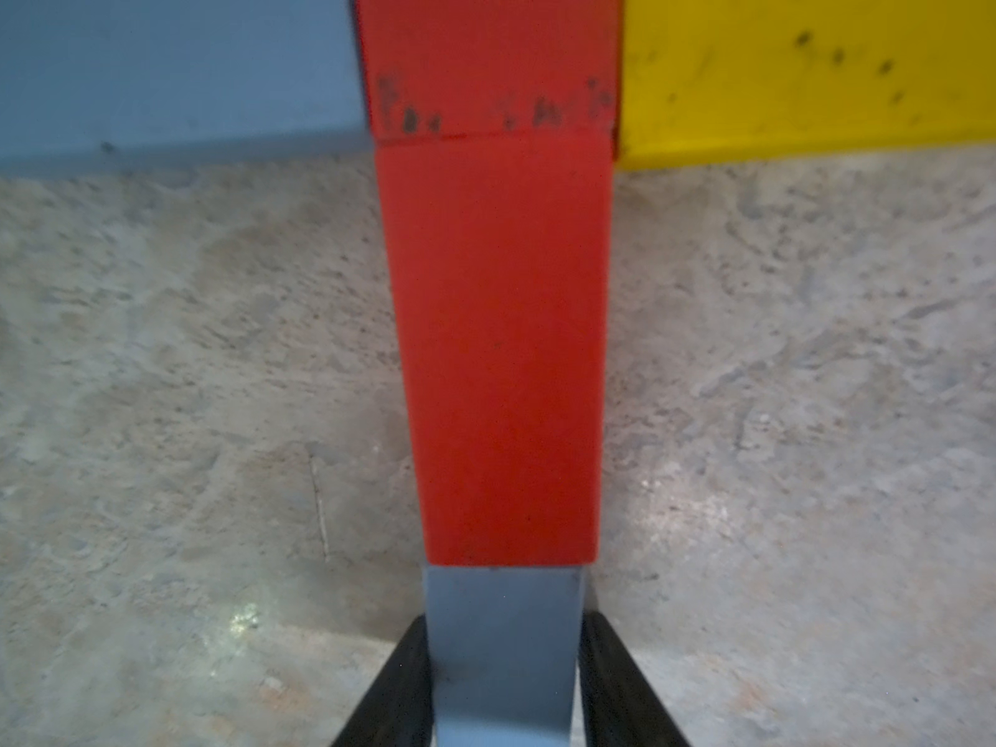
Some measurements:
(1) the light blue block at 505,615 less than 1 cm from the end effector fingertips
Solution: No
